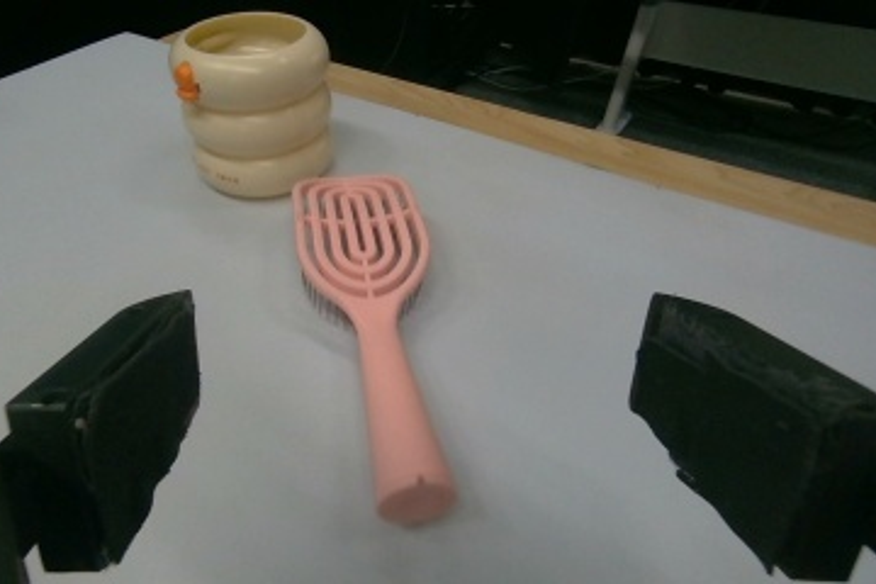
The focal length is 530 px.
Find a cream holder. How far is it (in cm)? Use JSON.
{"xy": [249, 57], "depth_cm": 31.0}
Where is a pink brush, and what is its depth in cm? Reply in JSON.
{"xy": [361, 232], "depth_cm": 30.3}
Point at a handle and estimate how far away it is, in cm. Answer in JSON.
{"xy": [414, 485], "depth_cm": 18.9}
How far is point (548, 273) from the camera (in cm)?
31.6
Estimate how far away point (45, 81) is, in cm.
52.9
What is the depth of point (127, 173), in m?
0.403
